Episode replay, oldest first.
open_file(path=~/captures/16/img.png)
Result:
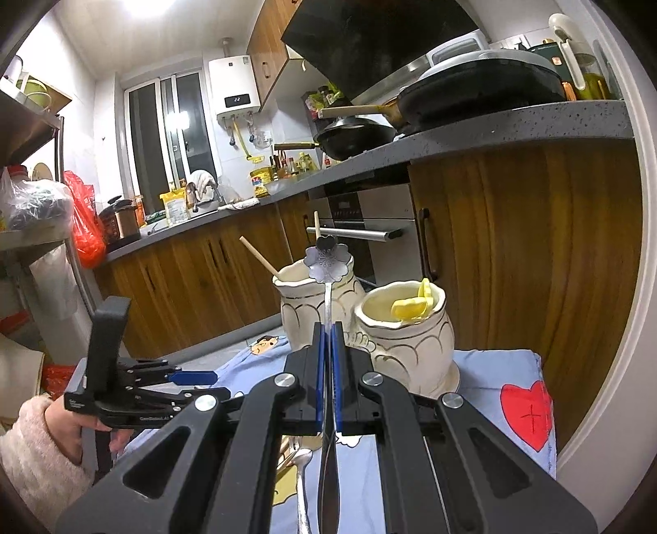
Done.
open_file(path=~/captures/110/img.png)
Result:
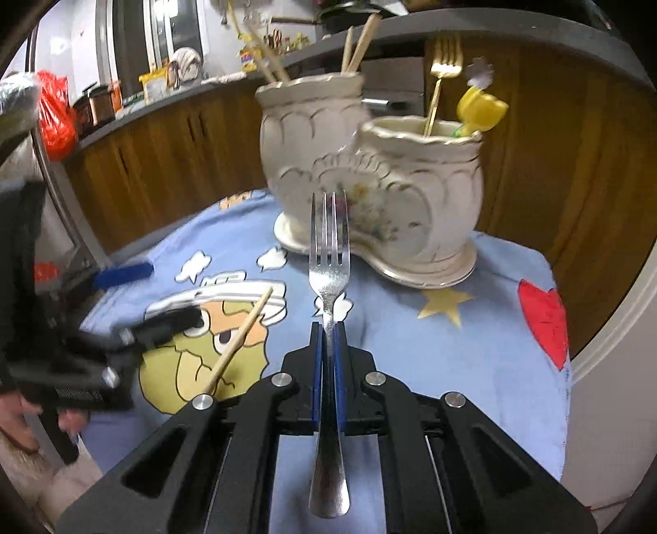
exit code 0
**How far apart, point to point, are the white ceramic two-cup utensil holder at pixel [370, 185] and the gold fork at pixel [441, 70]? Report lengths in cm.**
13.2

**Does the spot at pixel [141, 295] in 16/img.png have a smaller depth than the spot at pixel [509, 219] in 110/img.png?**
No.

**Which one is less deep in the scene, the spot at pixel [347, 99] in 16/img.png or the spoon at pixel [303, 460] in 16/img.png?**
spoon at pixel [303, 460] in 16/img.png

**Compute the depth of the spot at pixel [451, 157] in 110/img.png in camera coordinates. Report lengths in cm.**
11.5

